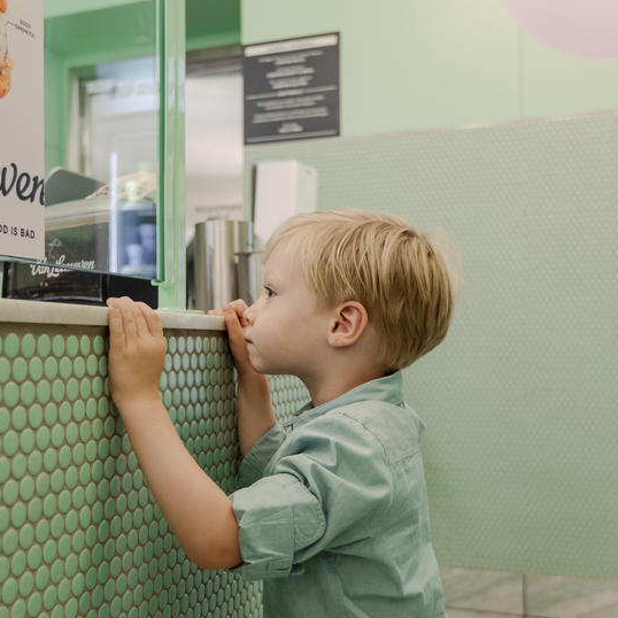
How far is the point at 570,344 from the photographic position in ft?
6.55

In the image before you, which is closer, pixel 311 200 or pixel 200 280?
pixel 200 280

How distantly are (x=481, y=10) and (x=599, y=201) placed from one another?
688 millimetres

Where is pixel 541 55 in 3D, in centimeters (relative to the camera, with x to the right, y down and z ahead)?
(68, -74, 212)

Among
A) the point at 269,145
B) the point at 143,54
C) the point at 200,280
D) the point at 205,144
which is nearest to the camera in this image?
the point at 143,54

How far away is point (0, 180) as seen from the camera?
2.03 ft

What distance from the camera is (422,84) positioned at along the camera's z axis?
2245 mm

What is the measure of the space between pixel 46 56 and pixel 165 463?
16.3 inches

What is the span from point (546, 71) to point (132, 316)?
1.82 m

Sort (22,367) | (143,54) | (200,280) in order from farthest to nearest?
(200,280) > (143,54) > (22,367)

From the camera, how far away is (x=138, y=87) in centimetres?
110

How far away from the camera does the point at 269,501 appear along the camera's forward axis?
675 mm

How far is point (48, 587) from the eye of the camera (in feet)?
1.83

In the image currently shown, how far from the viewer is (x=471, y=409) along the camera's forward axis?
2.06 metres

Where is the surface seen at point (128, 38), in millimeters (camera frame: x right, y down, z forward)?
(-287, -429, 1158)

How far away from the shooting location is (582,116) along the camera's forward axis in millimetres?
2030

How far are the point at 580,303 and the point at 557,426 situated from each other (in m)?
0.35

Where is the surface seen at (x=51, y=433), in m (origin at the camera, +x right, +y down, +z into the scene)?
(-0.20, 0.10, 0.56)

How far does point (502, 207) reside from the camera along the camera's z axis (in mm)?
2083

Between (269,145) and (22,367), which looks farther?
(269,145)

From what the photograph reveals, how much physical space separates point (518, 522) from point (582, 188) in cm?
94

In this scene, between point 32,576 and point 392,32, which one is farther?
point 392,32

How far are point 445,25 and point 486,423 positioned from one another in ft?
3.95
